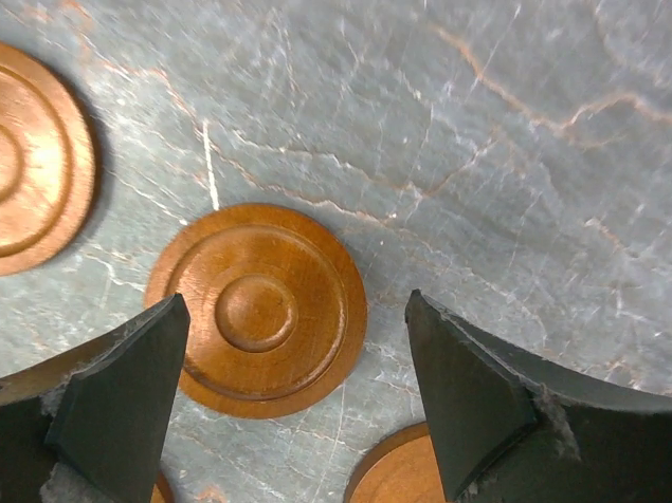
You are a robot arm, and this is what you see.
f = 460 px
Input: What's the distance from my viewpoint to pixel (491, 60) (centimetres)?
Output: Around 22.3 centimetres.
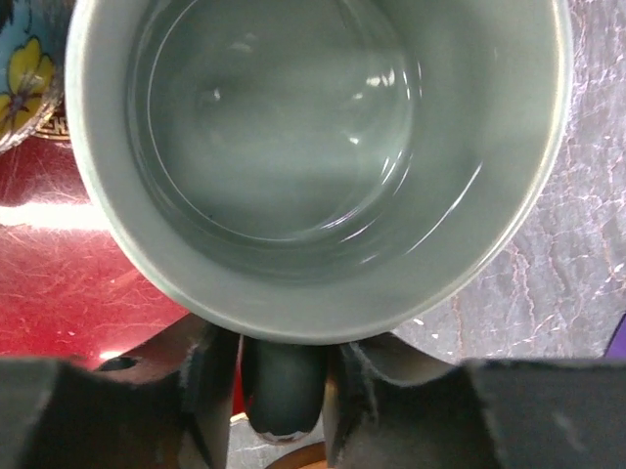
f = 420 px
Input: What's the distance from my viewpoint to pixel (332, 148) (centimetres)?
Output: Around 13.2 centimetres.
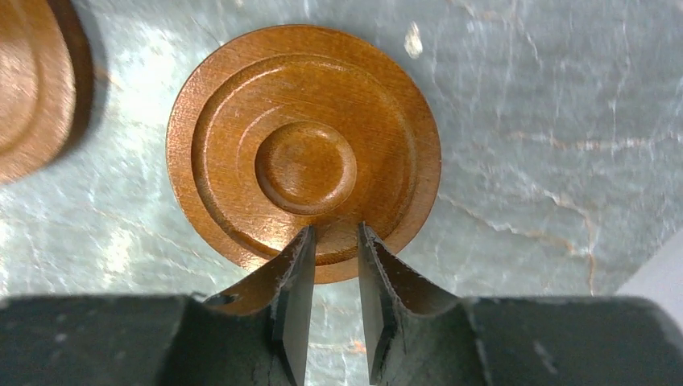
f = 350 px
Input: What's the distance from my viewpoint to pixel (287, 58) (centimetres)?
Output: Around 12.7 centimetres.
